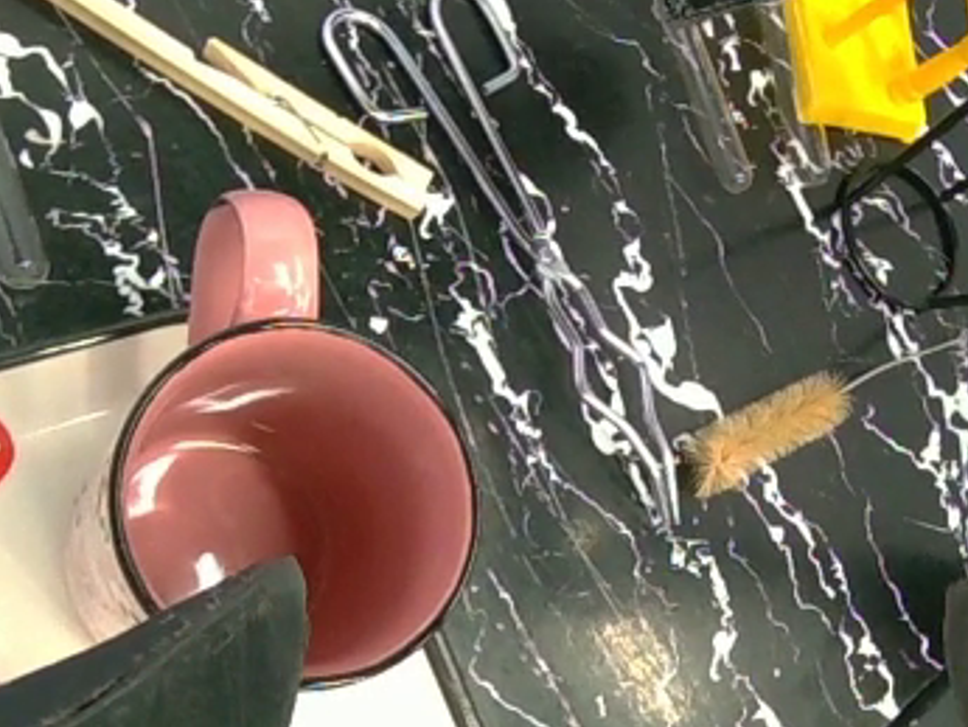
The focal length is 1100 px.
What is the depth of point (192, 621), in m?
0.115
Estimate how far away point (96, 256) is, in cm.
35.3
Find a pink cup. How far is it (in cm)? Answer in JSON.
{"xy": [287, 439], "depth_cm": 33.3}
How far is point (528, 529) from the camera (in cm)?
41.8
